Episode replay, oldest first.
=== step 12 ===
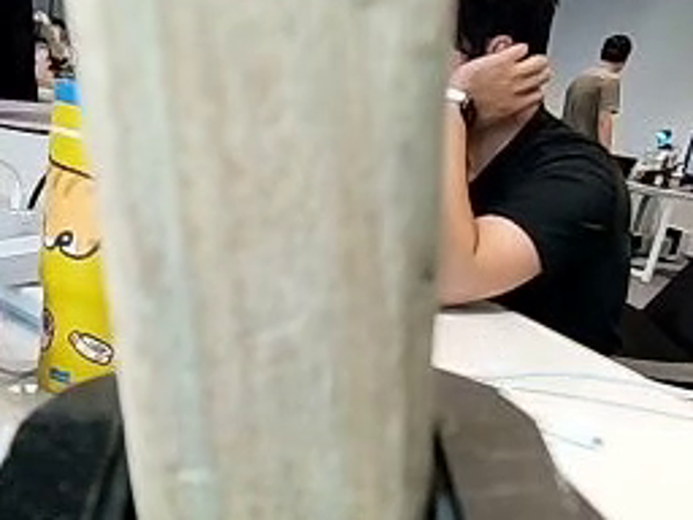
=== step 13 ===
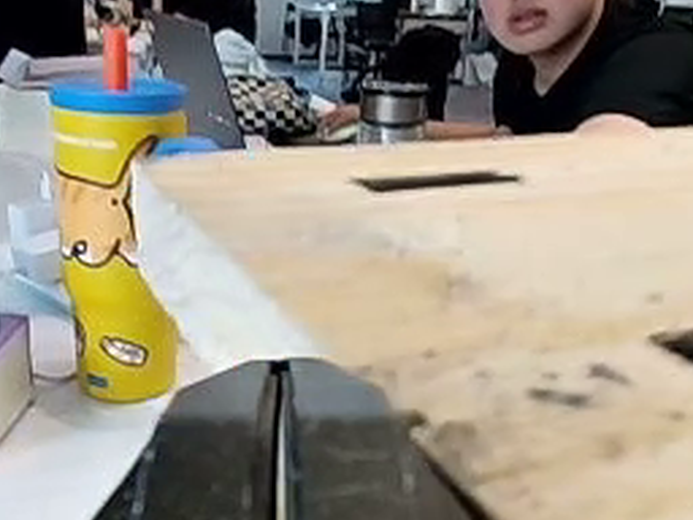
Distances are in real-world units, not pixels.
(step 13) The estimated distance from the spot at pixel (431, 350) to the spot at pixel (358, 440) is 4 cm.
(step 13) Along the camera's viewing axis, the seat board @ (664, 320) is 13 cm out.
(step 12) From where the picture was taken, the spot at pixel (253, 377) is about 6 cm away.
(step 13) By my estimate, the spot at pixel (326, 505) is 7 cm from the camera.
